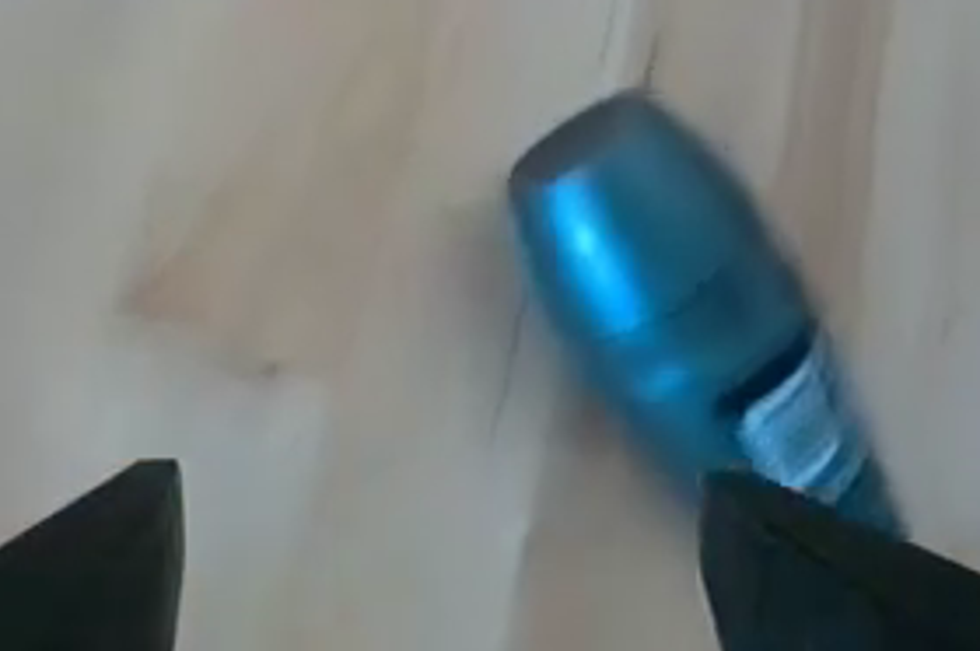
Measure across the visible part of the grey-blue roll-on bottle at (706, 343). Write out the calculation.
True size ≈ 4.0 cm
Edge pixels: (611, 400), (800, 287)
Size in the image = √((800 - 611)² + (400 - 287)²) = 220 px
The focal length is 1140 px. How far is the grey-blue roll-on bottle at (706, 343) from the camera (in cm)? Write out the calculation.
Distance from the camera = focal length · true size / size in the image = 1140 · 4.0 / 220 = 20.7 cm
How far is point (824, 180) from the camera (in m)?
0.265
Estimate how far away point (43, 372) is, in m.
0.199
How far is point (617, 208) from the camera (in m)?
0.197
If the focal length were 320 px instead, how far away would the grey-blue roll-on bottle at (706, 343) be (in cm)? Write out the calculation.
Distance from the camera = focal length · true size / size in the image = 320 · 4.0 / 220 = 5.8 cm
